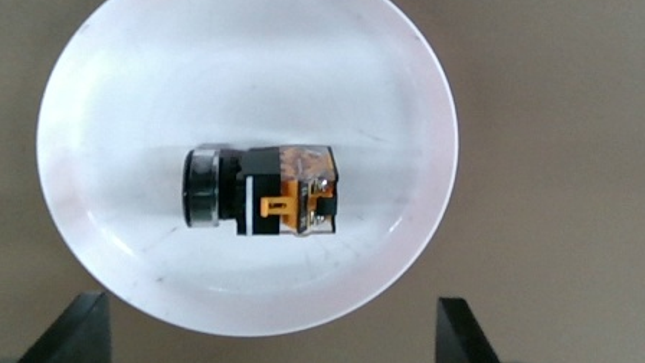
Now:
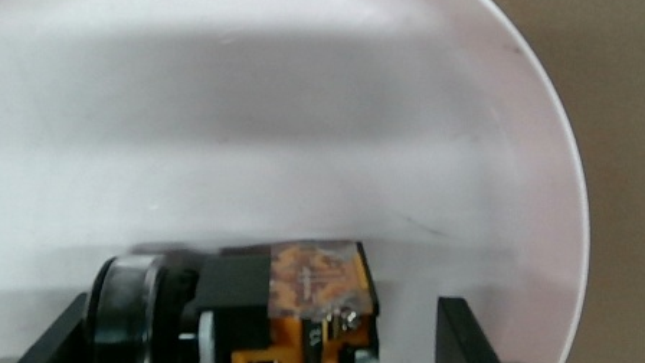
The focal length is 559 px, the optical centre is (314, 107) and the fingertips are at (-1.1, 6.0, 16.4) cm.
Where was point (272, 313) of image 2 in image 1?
[283, 178]
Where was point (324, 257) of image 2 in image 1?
[309, 153]
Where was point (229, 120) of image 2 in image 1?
[256, 75]
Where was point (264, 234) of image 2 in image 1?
[274, 140]
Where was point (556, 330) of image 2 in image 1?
[442, 192]
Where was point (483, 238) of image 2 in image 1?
[403, 143]
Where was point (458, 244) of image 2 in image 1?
[389, 146]
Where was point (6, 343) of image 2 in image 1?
[127, 200]
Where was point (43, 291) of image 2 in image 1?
[147, 170]
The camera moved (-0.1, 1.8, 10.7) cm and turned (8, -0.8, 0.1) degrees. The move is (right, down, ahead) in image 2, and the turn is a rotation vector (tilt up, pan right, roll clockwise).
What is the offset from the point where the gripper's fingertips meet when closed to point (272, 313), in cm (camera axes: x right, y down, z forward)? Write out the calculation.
Same point in image 1: (283, 178)
Lens distortion: small
Without the rotation = (283, 178) rotated by (-8, 0.8, -0.1) degrees = (290, 259)
Disparity in y = 259 - 313 = -54 px
Pixels from centre = 259 - 107 = 152 px
Depth = (focal length · move down - pixels from centre · move ahead) / disparity = (559 · 1.8 - 152 · 10.7) / (-54) = (1006.2 - 1626.4) / (-54) = -620.2 / (-54) = 11.5 cm
Right of the camera = (x - centre x) · depth / focal length = (272 - 314) · 11.5 / 559 = -0.9 cm
Down from the camera = (y - centre y) · depth / focal length = (313 - 107) · 11.5 / 559 = 4.2 cm
From the fingertips = (right, down, depth) - fingertips = (-0.9, 4.2, 11.5) - (-1.1, 6.0, 16.4) = (0.2, -1.8, -4.9) cm
Between the fingers? no
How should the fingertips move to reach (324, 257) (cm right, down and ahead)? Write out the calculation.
Same point in image 1: (309, 153)
Lens distortion: small, but the point shifts too little to triangulate reliably
Depth ≈ 14.5 cm
Right of the camera = (x - centre x) · depth / focal length = (324 - 314) · 14.5 / 559 = 0.3 cm
Down from the camera = (y - centre y) · depth / focal length = (257 - 107) · 14.5 / 559 = 3.9 cm
From the fingertips = (right, down, depth) - fingertips = (0.3, 3.9, 14.5) - (-1.1, 6.0, 16.4) = (1.4, -2.1, -1.9) cm
Between the fingers? no
